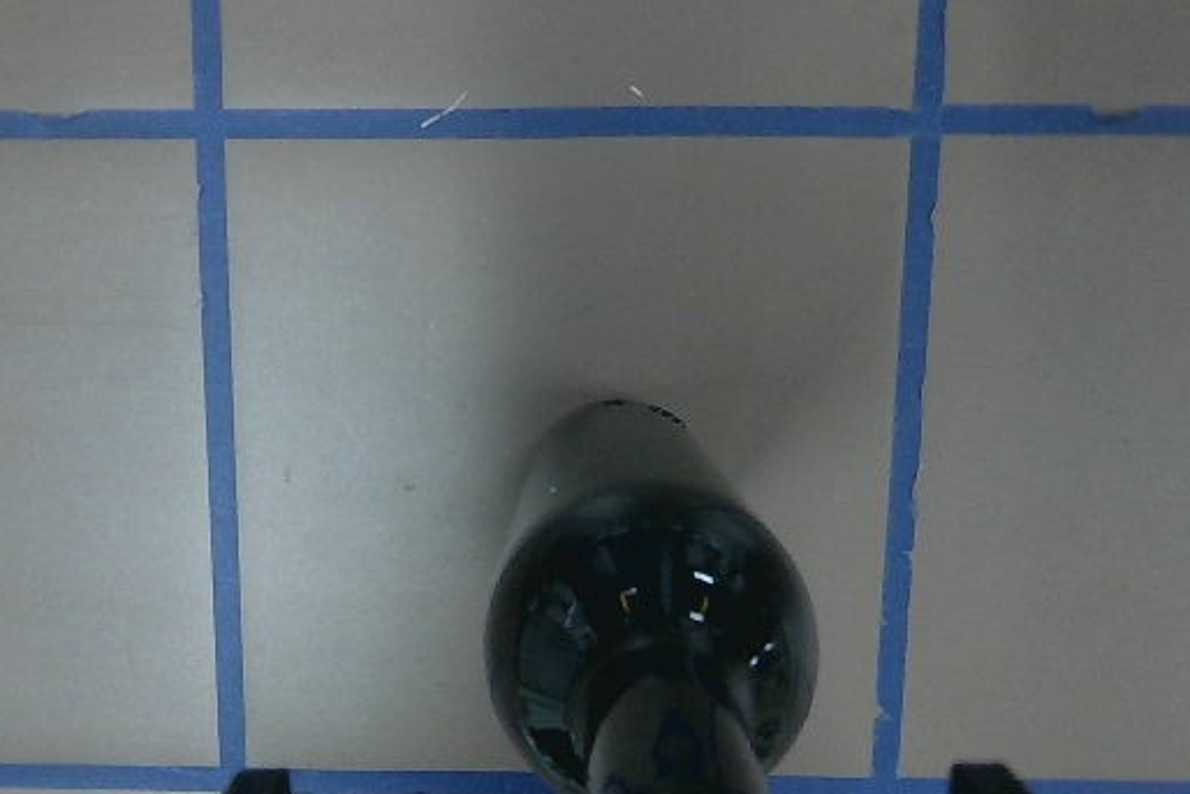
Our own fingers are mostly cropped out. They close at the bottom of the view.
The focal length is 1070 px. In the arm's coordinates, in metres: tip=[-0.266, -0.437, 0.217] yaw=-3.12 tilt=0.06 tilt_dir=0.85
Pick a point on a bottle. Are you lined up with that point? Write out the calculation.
Bottle: at (649, 623)
Where the gripper would land: (612, 790)
Offset right in the picture ≈ 0.009 m
Offset up in the picture ≈ 0.009 m
Picture right, in the arm's axes = (cos(yaw), sin(yaw)) = (cos(-3.12), sin(-3.12)) = (-1.000, -0.022)
Picture up, in the arm's axes = (-sin(yaw), cos(yaw)) = (0.022, -1.000)
Move = offset right * picture right + offset up * picture up = 0.009 * (-1.000, -0.022) + 0.009 * (0.022, -1.000) = (-0.009, -0.009) m
New position = tip + move = (-0.266, -0.437) + (-0.009, -0.009) = (-0.275, -0.446) m
Length of the move = sqrt((-0.009)^2 + (-0.009)^2) = 0.013 m
Lined up (within 0.02 m)? 0.013 < 0.02, so yes
